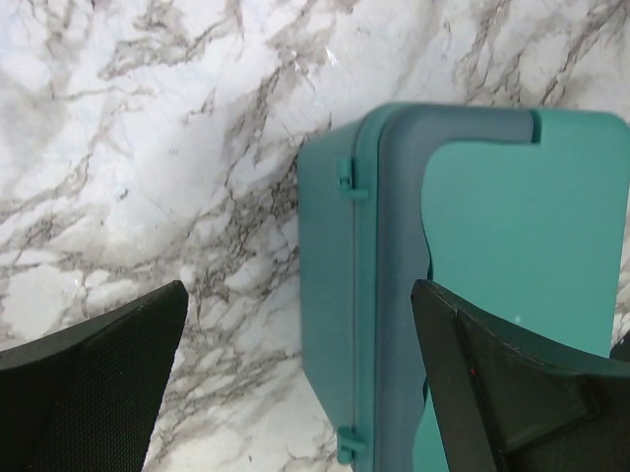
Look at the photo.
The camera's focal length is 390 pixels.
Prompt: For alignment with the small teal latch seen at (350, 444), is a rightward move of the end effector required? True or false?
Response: true

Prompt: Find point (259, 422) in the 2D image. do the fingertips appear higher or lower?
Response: higher

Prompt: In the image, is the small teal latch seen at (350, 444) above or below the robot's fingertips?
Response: below

